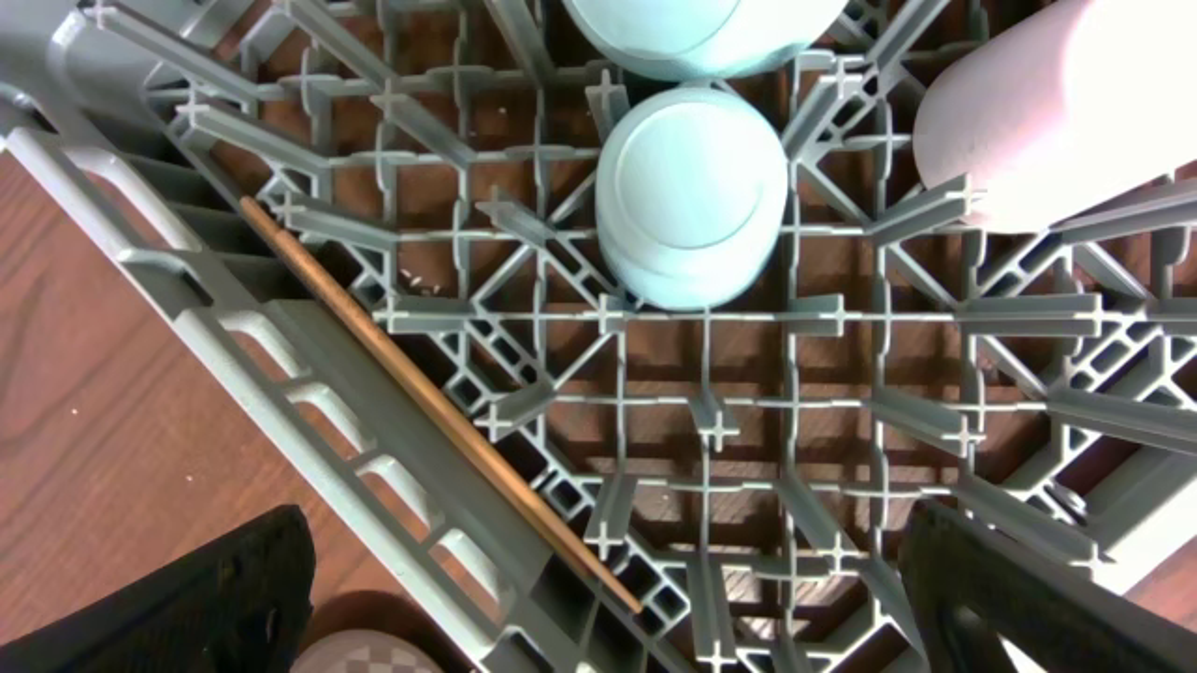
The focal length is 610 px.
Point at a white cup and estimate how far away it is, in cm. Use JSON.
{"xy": [692, 161], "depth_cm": 17.8}
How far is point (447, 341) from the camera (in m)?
0.289
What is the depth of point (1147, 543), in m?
0.242
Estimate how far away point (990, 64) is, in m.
0.202
